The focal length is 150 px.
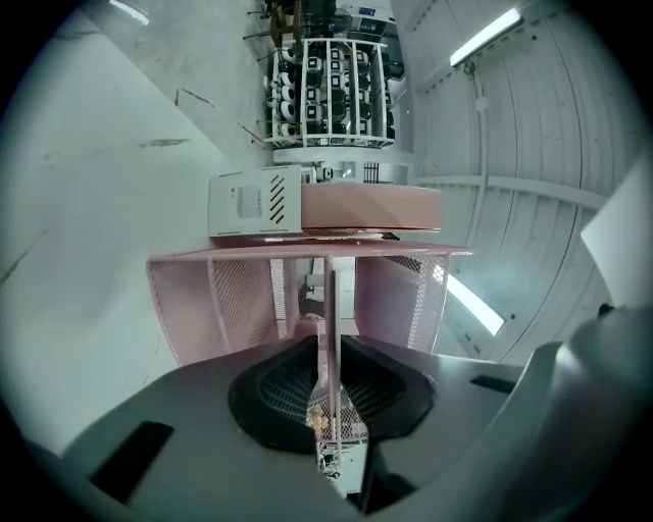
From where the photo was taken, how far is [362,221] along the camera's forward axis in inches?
7.30

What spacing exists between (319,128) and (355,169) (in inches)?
124.79

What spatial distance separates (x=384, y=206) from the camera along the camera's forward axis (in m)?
0.183

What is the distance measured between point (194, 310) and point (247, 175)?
174 millimetres

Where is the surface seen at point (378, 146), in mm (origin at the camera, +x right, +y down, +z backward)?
(932, -2108, -2389)

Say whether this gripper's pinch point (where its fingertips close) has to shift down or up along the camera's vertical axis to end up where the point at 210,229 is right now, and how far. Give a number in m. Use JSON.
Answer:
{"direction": "up", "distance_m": 0.093}

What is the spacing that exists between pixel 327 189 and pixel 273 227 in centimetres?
7.9

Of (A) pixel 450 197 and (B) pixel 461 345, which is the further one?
(A) pixel 450 197

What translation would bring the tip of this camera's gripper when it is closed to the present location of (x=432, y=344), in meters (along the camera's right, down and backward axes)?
(0.084, 0.021, -0.001)

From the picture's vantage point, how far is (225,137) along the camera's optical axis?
1068 mm

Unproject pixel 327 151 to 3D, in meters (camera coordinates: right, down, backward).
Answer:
(-0.009, -2.008, -2.492)

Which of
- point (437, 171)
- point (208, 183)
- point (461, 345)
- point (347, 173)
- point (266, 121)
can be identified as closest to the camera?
point (208, 183)

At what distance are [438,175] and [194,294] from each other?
3.334 meters

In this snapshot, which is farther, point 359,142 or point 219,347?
point 359,142

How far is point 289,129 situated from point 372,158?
62.33 inches

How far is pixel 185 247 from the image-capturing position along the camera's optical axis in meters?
0.134

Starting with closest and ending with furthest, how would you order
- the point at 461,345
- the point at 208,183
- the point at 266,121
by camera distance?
the point at 208,183, the point at 461,345, the point at 266,121

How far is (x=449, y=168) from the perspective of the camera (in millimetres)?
1903

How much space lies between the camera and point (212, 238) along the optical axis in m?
0.180

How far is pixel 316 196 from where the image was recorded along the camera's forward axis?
178 mm

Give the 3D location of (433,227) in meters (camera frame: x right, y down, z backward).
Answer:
(0.149, -0.046, -0.190)

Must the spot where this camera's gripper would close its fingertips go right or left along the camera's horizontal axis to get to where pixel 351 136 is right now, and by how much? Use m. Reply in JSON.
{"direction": "right", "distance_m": 0.364}

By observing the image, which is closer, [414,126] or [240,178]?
[240,178]

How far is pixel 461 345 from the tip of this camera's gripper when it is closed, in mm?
2596

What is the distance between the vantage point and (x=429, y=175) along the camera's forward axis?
8.027ft

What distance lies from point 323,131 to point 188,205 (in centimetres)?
288.1

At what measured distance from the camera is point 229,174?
164 mm
